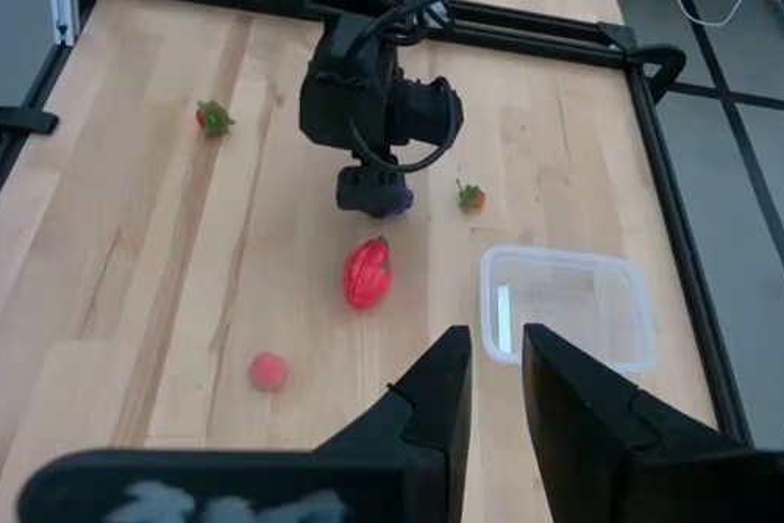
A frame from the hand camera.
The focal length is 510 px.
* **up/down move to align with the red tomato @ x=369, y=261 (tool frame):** Down by 115 millimeters.
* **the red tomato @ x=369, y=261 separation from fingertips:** 379 millimeters.
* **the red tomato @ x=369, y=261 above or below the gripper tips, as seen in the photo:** Above.
